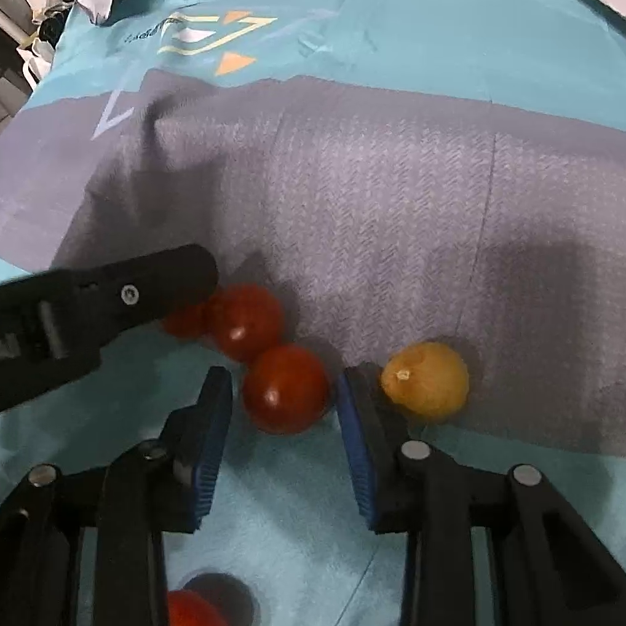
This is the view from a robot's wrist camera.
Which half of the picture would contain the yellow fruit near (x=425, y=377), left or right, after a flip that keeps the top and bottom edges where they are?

left

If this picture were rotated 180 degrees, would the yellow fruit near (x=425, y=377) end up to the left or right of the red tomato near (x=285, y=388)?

left

